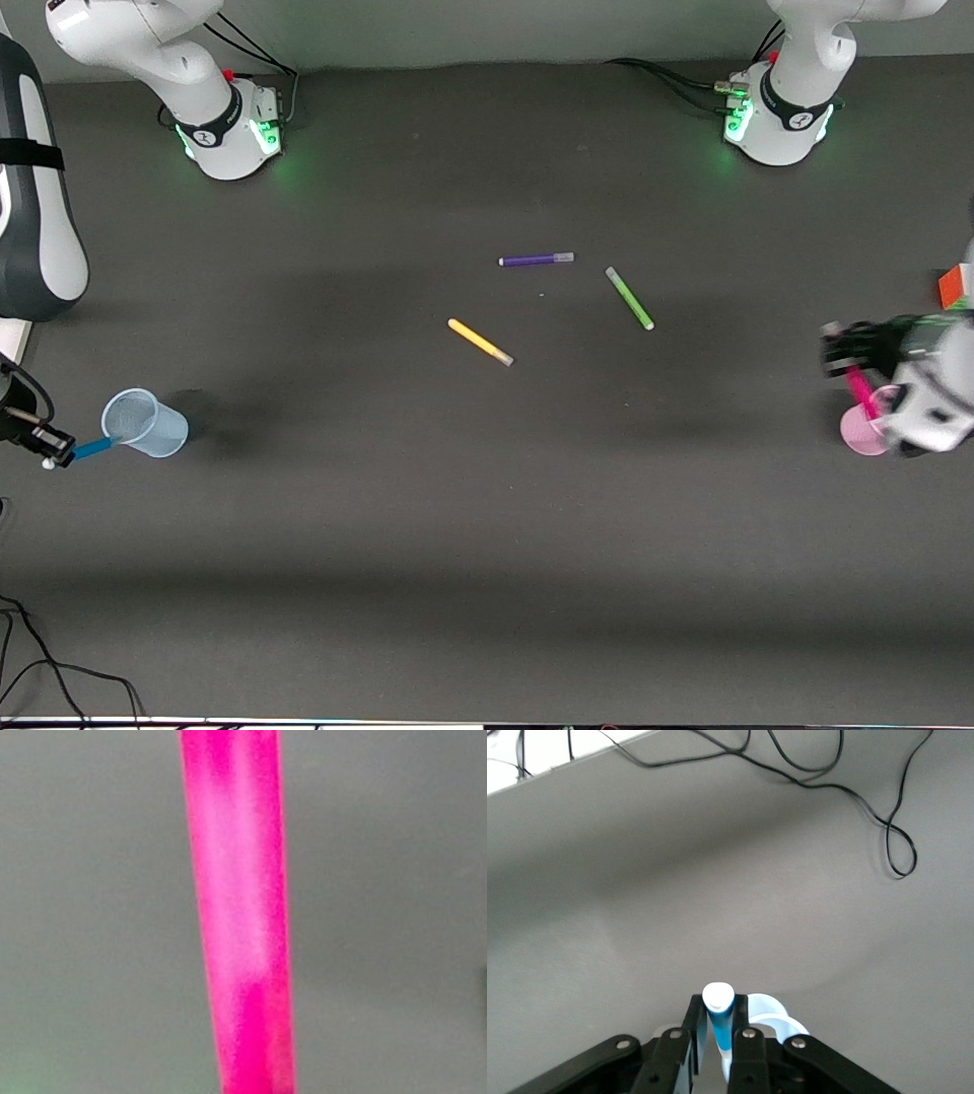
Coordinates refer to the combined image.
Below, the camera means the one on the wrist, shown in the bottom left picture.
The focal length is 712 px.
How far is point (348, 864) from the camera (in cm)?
44.5
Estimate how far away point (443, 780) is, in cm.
40.7
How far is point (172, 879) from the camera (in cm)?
46.1
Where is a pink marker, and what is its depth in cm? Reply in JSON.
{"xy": [233, 897], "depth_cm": 12.2}
